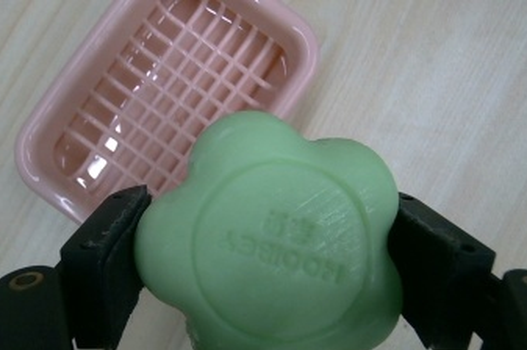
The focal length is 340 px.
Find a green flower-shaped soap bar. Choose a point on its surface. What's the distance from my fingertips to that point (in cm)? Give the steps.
Where the fingertips would meet: pixel (257, 210), depth: about 11.4 cm
Green flower-shaped soap bar: pixel (261, 239), depth: about 7.3 cm
Ahead = object depth - fingertip depth = 7.3 - 11.4 = -4.1 cm
Right of the fingertips: about -0.2 cm
Down from the fingertips: about 0.4 cm
Total distance = sqrt(ahead^2 + right^2 + down^2) = sqrt((-4.1)^2 + (-0.2)^2 + 0.4^2) = 4.1 cm
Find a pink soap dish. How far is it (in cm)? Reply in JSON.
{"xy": [180, 61], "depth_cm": 16.4}
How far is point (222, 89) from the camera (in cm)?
16.2
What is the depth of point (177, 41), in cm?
16.5
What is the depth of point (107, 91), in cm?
15.6
